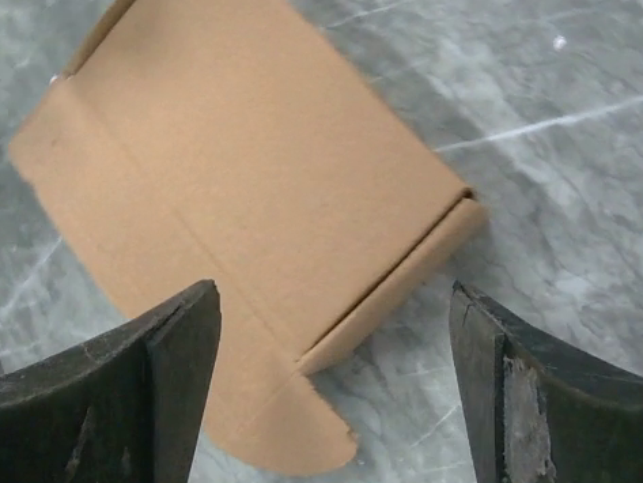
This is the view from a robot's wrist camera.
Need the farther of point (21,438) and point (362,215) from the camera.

Looks like point (362,215).

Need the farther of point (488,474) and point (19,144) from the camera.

Looks like point (19,144).

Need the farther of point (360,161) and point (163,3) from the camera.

Looks like point (163,3).

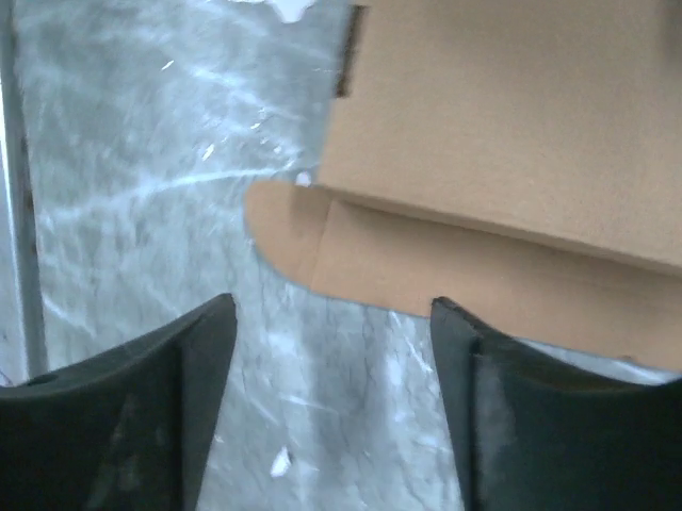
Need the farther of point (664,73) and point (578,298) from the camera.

Looks like point (578,298).

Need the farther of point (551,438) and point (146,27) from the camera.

Looks like point (146,27).

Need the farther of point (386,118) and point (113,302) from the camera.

Looks like point (113,302).

